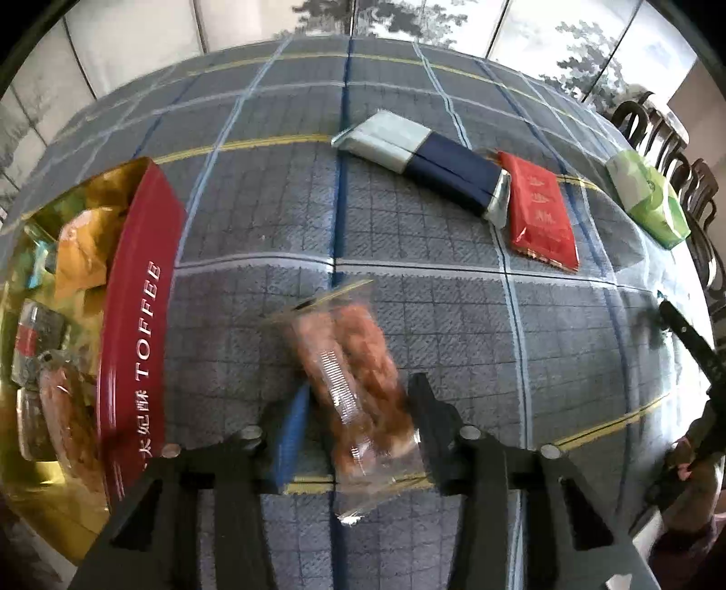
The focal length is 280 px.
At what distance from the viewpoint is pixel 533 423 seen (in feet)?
0.411

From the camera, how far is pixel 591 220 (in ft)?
0.604

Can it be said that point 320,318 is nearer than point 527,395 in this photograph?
Yes

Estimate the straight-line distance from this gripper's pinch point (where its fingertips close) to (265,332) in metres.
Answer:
0.052

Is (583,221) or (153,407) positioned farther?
(583,221)

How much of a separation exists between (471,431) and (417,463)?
0.182ft

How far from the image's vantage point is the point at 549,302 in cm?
15.1

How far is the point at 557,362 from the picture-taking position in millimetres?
138

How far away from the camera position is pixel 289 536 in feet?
0.318

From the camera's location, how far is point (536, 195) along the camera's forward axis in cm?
16.7

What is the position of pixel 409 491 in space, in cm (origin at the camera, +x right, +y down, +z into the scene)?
(2.3, 8.6, 11.0)

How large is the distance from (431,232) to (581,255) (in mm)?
132

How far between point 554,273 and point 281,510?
216mm

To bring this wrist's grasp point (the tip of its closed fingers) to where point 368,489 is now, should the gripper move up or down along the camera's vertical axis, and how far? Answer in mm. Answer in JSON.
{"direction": "down", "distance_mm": 47}

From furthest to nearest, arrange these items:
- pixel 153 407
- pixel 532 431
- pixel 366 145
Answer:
1. pixel 366 145
2. pixel 532 431
3. pixel 153 407

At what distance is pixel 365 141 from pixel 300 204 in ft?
0.204

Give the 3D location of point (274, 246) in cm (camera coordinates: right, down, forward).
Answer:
(-4.8, -3.4, 14.7)

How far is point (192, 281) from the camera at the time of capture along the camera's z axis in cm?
13.7

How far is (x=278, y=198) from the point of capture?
15.9 cm

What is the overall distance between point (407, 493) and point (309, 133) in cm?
24.2

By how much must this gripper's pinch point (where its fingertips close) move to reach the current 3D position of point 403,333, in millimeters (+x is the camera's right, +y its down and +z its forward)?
(21, -22, 7)

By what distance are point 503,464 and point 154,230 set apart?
17.5 cm

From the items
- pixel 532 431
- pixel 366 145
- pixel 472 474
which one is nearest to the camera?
pixel 472 474

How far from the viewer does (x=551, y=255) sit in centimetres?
15.7

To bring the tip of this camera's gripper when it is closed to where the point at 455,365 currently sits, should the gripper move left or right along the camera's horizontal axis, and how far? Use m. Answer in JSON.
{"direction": "right", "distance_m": 0.048}

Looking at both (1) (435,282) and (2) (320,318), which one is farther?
(1) (435,282)

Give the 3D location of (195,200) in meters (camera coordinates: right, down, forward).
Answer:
(-0.113, -0.073, 0.156)
